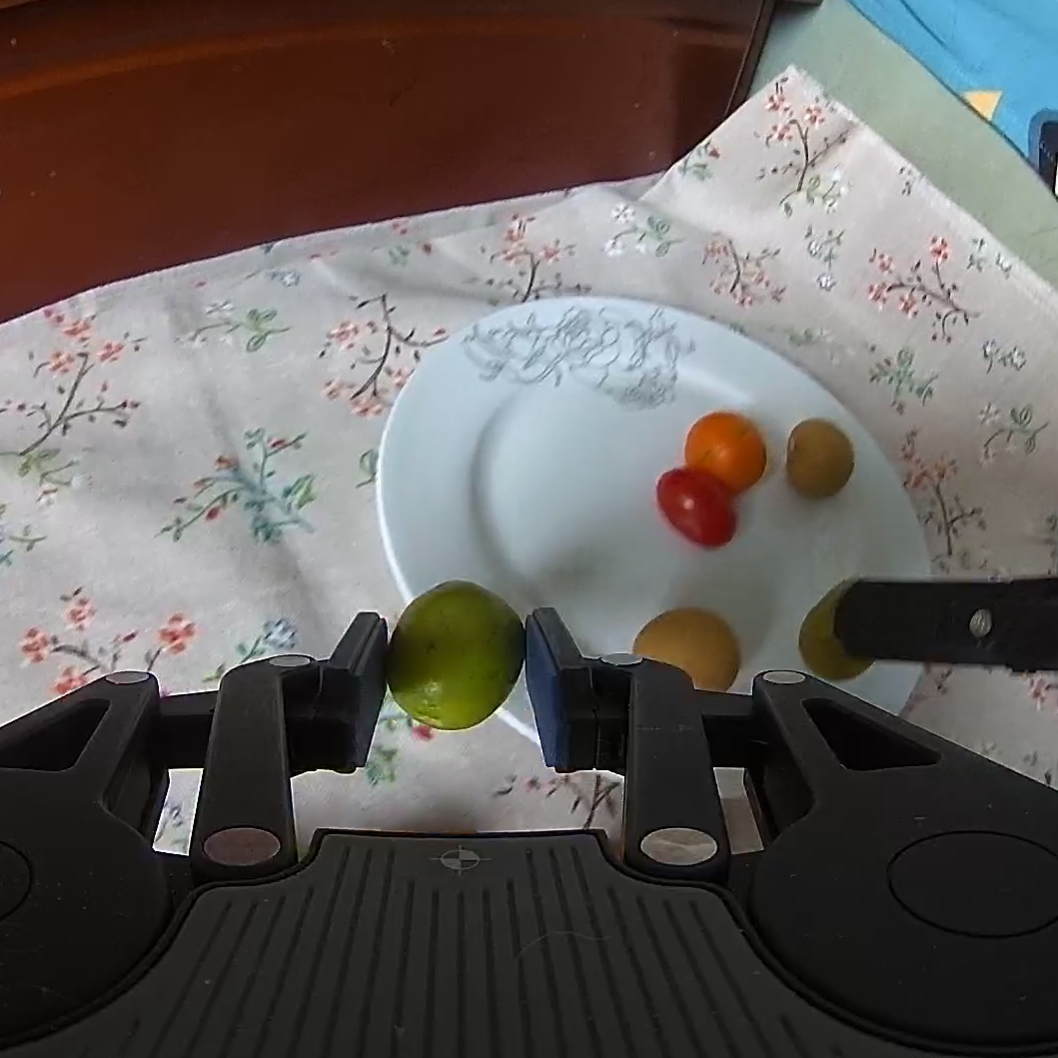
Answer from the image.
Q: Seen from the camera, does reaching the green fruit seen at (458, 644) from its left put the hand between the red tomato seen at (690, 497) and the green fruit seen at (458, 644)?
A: no
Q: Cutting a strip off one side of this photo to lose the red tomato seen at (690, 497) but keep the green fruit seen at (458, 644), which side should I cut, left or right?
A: right
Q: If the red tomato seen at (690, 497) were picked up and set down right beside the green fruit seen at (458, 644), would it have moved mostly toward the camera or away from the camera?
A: toward the camera
